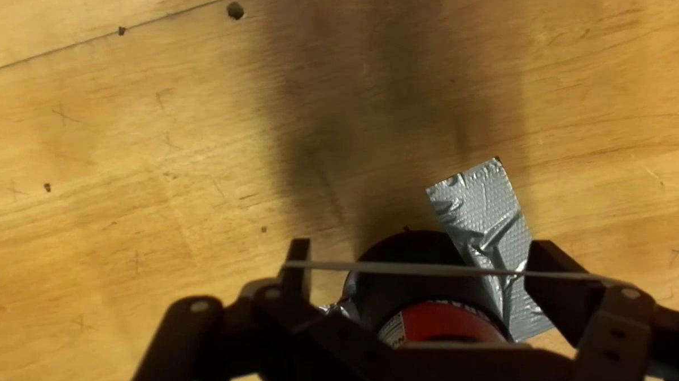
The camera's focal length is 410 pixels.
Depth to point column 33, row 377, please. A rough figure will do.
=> About 0.31 meters.
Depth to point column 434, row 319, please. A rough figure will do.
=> About 0.19 meters.
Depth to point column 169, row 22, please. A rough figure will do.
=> About 0.24 meters.
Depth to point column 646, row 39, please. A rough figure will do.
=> About 0.23 meters.
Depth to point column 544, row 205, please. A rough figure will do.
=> About 0.25 meters.
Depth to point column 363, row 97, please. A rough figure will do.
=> About 0.24 meters.
